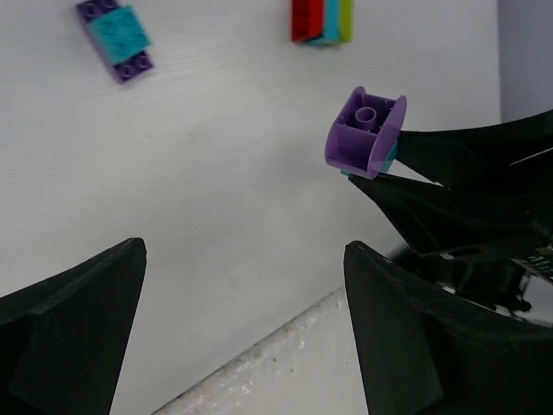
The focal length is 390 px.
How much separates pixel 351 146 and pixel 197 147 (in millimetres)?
168

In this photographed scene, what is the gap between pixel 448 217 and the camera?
0.852 feet

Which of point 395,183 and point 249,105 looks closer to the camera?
point 395,183

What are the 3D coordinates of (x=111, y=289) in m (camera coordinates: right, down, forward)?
(-0.049, 0.024, 0.114)

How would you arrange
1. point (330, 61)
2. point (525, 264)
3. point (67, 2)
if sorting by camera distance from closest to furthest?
point (525, 264), point (67, 2), point (330, 61)

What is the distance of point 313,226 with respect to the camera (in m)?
0.47

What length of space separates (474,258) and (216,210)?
0.752 ft

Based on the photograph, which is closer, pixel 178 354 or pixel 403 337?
pixel 403 337

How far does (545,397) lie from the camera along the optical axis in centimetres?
5.1

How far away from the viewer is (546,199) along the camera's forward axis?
212 mm

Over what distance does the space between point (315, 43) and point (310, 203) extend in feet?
0.58

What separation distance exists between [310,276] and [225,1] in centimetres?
31.5

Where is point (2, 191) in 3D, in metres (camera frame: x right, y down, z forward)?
(-0.204, -0.012, 0.278)

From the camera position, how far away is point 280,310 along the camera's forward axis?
0.46 m

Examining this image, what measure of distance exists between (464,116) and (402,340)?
0.61 m

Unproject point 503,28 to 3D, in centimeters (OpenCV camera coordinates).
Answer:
(37.6, -29.7, 65.8)

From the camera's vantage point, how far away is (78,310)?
0.304ft

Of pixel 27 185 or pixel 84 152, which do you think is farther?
pixel 84 152

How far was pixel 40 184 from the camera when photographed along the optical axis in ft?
0.96

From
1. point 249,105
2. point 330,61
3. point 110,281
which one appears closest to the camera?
point 110,281

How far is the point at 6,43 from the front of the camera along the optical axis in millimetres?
264

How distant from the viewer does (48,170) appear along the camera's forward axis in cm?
29.4

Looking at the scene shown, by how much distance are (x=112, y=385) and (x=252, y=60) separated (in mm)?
334
